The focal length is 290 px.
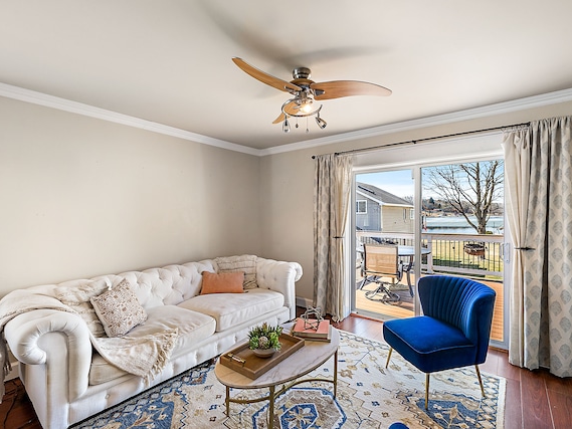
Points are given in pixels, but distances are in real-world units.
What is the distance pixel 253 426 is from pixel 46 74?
3039 mm

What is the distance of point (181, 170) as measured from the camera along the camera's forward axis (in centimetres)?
387

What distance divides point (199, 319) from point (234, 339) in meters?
0.49

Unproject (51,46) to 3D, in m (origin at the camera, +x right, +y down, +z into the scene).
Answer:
(-1.53, -1.10, 1.96)

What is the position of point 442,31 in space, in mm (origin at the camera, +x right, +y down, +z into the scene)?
(952, -1107, 1720)

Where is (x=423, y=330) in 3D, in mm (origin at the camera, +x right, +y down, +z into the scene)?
(1139, 952, 2349)

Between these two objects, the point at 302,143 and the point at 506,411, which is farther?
the point at 302,143

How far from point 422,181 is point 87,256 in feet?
12.5

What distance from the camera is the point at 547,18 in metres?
1.59

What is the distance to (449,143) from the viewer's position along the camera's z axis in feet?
10.4

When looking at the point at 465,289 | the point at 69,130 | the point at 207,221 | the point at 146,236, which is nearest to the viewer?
the point at 465,289

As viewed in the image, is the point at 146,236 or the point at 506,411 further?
the point at 146,236

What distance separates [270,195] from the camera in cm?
482

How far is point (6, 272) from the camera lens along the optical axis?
2594 mm

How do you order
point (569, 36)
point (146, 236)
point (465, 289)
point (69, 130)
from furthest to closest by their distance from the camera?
point (146, 236) → point (69, 130) → point (465, 289) → point (569, 36)

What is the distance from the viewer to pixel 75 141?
2.97 meters

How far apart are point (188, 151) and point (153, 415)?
2958 millimetres

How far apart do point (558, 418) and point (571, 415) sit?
0.12m

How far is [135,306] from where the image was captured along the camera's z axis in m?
2.68

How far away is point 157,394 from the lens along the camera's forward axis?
2336mm

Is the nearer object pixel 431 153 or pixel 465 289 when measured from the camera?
pixel 465 289

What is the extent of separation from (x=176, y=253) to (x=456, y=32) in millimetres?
3603

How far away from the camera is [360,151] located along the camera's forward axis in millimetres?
3799
